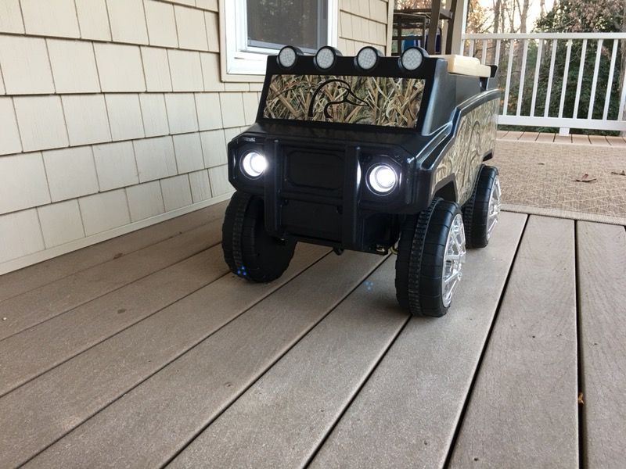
distance camera the black plastic body at <345, 157>
No need to be exact.
1.3 metres.
distance camera the black front bumper at <330, 190>
No need to be exact.
1.3 metres.
distance camera the black rubber tire at <424, 258>
No need to be exact.
1.3 metres.
distance camera the side panel at <469, 148>
No need to be exact.
1.6 metres.
distance camera pixel <510, 341>
No need to be exact.
1.3 metres.
distance camera the toy truck cooler at <368, 166>
No need to be exact.
1.3 metres.
Along the viewing direction, how far away is pixel <411, 202>? No need to be exact.
1.3 metres.
